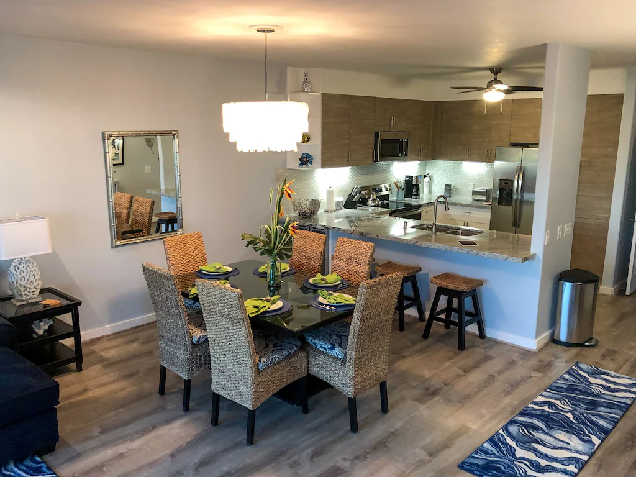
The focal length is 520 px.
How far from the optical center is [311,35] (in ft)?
12.1

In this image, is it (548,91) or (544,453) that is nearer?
(544,453)

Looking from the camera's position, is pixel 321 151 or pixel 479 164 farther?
pixel 479 164

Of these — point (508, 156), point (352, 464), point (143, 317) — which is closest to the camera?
point (352, 464)

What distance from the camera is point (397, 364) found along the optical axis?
4281 mm

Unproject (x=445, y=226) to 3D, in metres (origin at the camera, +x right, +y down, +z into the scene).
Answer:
(1.33, -0.13, 5.47)

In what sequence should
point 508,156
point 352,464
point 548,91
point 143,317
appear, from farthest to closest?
point 508,156
point 143,317
point 548,91
point 352,464

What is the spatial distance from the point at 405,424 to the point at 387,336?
59 cm

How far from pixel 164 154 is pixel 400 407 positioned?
3.17 m

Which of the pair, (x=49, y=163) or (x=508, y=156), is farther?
(x=508, y=156)

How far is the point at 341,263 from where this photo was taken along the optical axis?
423 cm

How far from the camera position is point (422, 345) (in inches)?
184

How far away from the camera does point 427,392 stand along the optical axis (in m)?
3.84

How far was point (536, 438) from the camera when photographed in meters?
3.26

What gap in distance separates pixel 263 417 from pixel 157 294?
3.56 feet

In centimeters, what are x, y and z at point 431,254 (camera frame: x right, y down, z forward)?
(113, 16, 517)

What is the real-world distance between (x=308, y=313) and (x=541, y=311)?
2.44m

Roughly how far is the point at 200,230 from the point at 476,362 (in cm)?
300

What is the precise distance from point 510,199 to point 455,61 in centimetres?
234

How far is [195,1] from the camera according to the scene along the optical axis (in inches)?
105

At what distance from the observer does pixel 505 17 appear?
3.03m

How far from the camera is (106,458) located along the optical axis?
120 inches

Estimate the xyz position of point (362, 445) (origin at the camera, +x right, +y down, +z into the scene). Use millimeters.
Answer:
(272, 1264, 3186)
